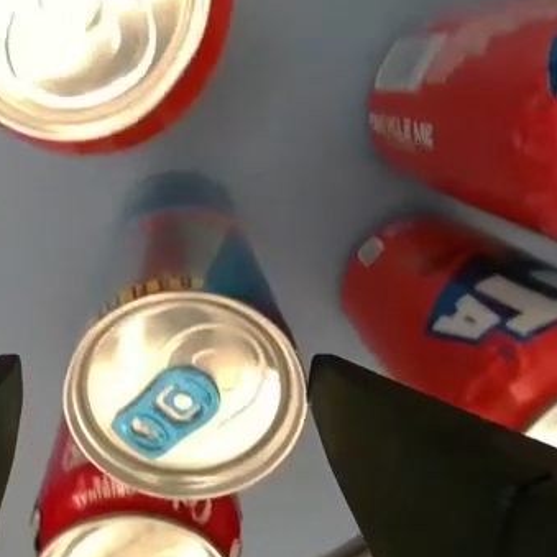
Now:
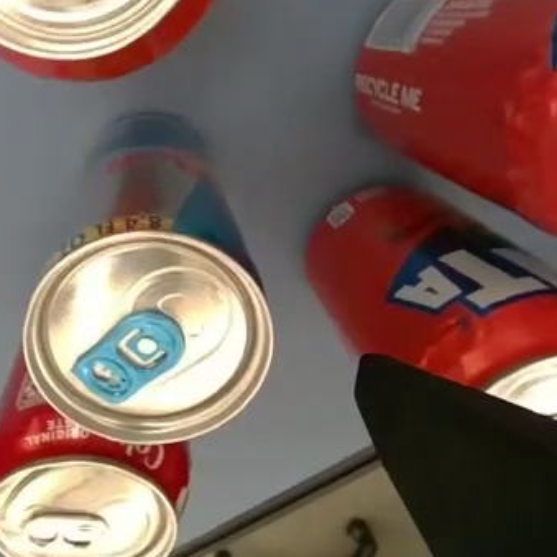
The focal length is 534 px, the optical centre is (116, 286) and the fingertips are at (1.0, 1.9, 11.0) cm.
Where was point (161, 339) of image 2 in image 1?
[196, 394]
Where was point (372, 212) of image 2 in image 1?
[401, 246]
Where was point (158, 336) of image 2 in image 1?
[193, 391]
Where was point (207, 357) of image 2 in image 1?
[243, 410]
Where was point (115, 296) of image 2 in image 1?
[150, 353]
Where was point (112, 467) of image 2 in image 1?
[160, 522]
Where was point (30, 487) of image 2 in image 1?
[82, 546]
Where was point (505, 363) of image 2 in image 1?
[554, 391]
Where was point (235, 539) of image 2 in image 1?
out of view
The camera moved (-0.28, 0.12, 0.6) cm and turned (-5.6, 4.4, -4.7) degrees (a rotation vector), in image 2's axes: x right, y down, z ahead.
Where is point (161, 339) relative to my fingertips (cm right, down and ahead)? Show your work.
Same point in image 1: (196, 394)
Lens distortion: small
Corrected for the turn = (196, 394) rotated by (5.6, -4.4, 4.7) degrees = (147, 344)
Disparity in x = 147 − 161 = -14 px
Pixels from centre = 147 − 116 = 31 px
Depth = (focal length × move right − pixels from centre × move ahead) / disparity = (534 × (-0.28) − 31 × 0.6) / (-14) = (-149.52 − 18.6) / (-14) = -168.12 / (-14) = 12.0 cm
Right of the camera = (x − centre x) × depth / focal length = (161 − 116) × 12.0 / 534 = 1.0 cm
Down from the camera = (y − centre y) × depth / focal length = (339 − 286) × 12.0 / 534 = 1.2 cm
Offset = (right, down, depth) − fingertips = (1.0, 1.2, 12.0) − (1.0, 1.9, 11.0) = (0.0, -0.7, 1.0) cm
Between the fingers? maybe
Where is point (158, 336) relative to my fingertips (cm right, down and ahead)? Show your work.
Same point in image 1: (193, 391)
Lens distortion: small
Corrected for the turn = (193, 391) rotated by (5.6, -4.4, 4.7) degrees = (144, 341)
Disparity in x = 144 − 158 = -14 px
Pixels from centre = 144 − 116 = 28 px
Depth = (focal length × move right − pixels from centre × move ahead) / disparity = (534 × (-0.28) − 28 × 0.6) / (-14) = (-149.52 − 16.8) / (-14) = -166.32 / (-14) = 11.9 cm
Right of the camera = (x − centre x) × depth / focal length = (158 − 116) × 11.9 / 534 = 0.9 cm
Down from the camera = (y − centre y) × depth / focal length = (336 − 286) × 11.9 / 534 = 1.1 cm
Offset = (right, down, depth) − fingertips = (0.9, 1.1, 11.9) − (1.0, 1.9, 11.0) = (-0.1, -0.8, 0.9) cm
Between the fingers? maybe
